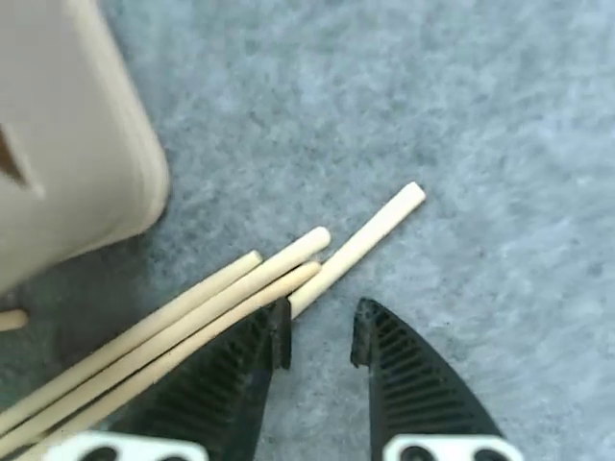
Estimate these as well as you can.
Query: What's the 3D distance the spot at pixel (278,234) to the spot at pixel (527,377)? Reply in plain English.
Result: Around 8.0 cm.
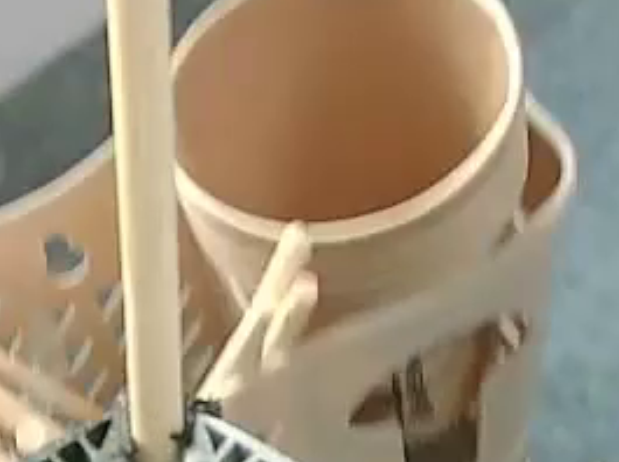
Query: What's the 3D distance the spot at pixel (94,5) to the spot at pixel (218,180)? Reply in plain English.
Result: Around 30.2 cm.
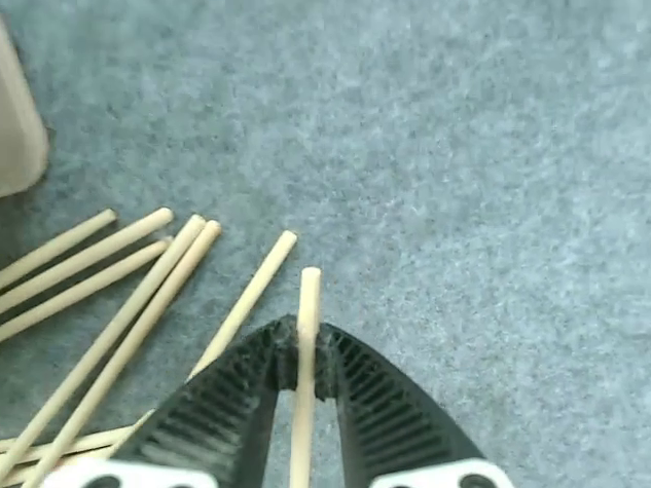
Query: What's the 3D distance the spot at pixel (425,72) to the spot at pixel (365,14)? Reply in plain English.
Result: Around 2.7 cm.
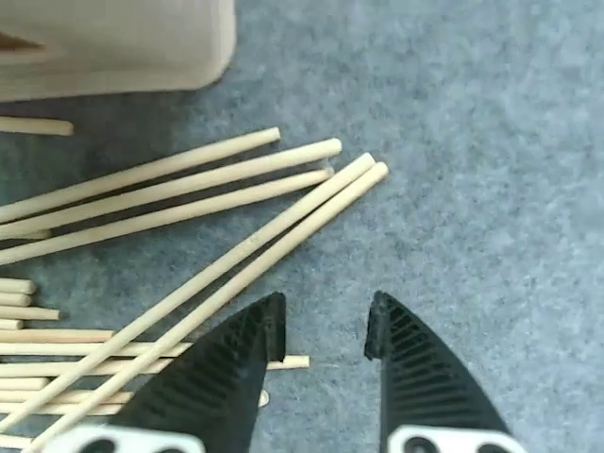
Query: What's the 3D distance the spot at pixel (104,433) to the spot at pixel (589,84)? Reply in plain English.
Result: Around 16.3 cm.
